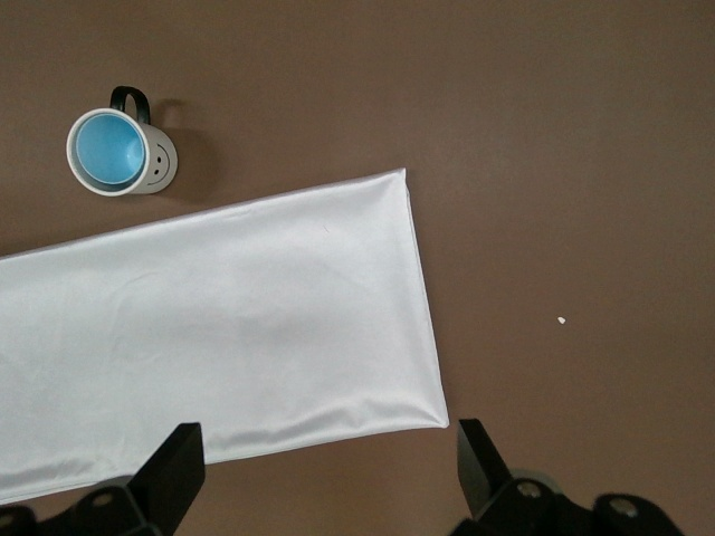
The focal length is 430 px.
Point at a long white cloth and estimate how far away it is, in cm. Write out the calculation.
Position in the image: (266, 321)
Edge pixels: (181, 216), (224, 460)
Apparent size = sqrt((224 - 181)^2 + (460 - 216)^2) = 248 px
Real size: about 34.2 cm
Distance = focal length * real size / apparent size = 430 * 34.2 / 248 = 59.3 cm
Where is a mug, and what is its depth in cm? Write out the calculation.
Position in the image: (120, 155)
Edge pixels: (75, 174), (157, 128)
Apparent size = sqrt((157 - 75)^2 + (174 - 128)^2) = 94 px
Real size: about 10.4 cm
Distance = focal length * real size / apparent size = 430 * 10.4 / 94 = 47.6 cm
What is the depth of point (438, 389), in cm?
58.1
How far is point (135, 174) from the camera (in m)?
0.48
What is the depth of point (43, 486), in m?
0.61
